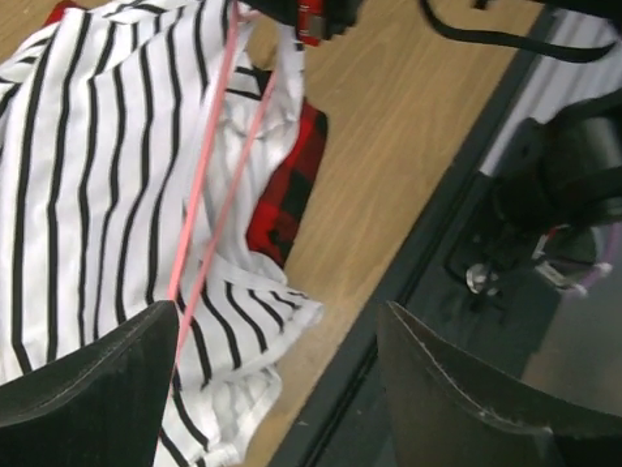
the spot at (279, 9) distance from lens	20.8 centimetres.
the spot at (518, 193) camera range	44.3 centimetres.
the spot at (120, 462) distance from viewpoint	9.4 centimetres.
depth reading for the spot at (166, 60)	32.8 centimetres.
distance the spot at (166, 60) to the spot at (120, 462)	28.6 centimetres.
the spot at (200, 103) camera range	32.9 centimetres.
